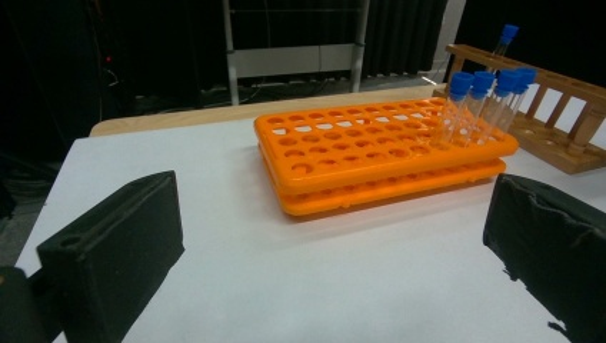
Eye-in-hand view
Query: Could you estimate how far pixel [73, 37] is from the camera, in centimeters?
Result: I'd estimate 110.4 cm.
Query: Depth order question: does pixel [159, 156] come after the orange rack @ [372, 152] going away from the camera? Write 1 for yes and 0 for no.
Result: 1
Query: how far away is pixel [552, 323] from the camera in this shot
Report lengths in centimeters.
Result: I'd estimate 18.4 cm.
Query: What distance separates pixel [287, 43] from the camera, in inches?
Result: Looks like 80.2 in.
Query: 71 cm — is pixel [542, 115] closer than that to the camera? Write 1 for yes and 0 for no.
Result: 1
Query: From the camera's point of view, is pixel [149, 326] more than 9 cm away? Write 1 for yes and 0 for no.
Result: 1
